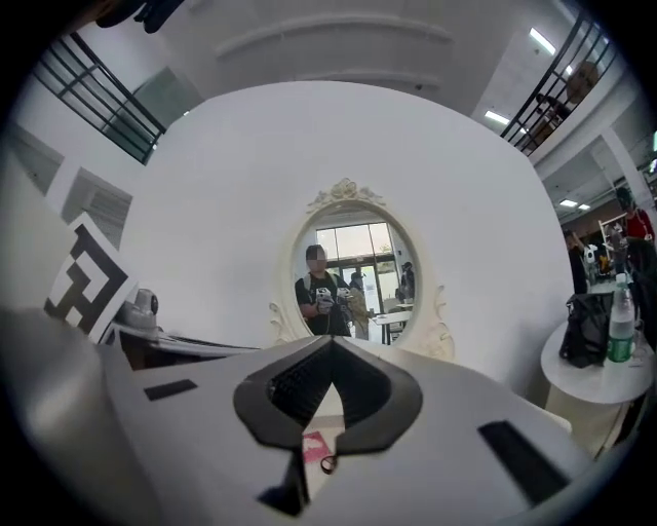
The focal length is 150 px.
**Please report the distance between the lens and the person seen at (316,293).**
The depth is 522 millimetres.

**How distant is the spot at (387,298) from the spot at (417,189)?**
They're about 437 millimetres apart.

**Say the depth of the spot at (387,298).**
The spot at (387,298) sits about 504 millimetres away.

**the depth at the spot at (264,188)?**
The depth is 573 millimetres.

